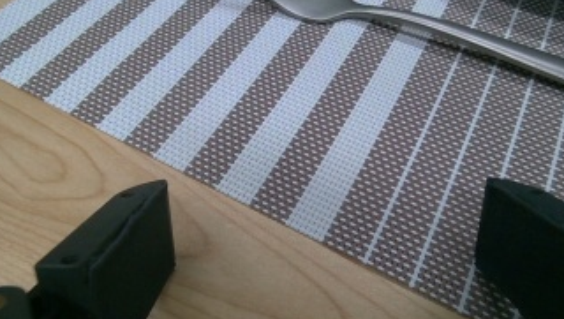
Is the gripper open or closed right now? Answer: Open
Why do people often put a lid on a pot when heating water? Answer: A lid keeps heat and steam in, so the water boils sooner.
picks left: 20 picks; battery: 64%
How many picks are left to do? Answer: 20 picks
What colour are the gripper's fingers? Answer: Black
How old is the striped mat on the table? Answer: I can't tell the mat's age from a photo.
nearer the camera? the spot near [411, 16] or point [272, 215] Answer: point [272, 215]
